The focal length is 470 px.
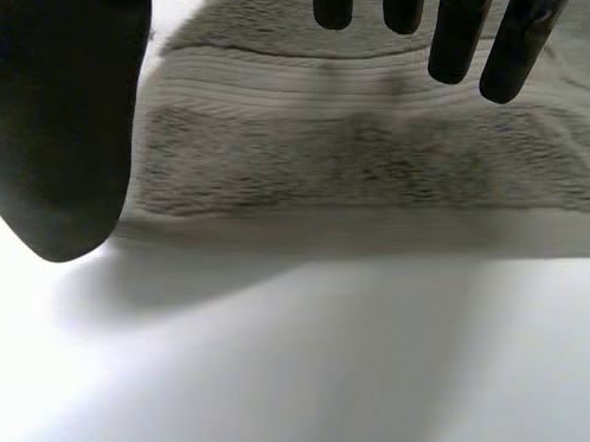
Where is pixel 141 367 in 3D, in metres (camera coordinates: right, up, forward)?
(-0.057, -0.055, 0.180)

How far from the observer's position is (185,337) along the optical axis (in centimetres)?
18.6

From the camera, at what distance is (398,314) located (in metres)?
0.194

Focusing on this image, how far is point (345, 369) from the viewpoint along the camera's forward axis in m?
0.181

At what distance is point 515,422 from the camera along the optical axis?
0.558 feet

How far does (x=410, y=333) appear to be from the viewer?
0.623ft

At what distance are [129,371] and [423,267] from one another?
0.414 feet

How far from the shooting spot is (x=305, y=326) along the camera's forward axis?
0.624 ft

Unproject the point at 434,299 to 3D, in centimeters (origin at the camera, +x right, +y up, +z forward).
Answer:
(5.9, -3.3, 19.8)

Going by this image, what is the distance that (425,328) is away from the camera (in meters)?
0.191

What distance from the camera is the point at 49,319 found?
0.621 ft

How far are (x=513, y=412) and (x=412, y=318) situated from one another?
0.049 meters

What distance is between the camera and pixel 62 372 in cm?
17.8

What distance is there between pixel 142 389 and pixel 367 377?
8.3 centimetres

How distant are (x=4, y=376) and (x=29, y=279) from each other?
0.129 feet

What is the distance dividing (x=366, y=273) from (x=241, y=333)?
0.059 metres

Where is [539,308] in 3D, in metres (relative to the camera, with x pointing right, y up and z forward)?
(0.104, -0.037, 0.196)

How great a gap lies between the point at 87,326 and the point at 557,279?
0.199 m
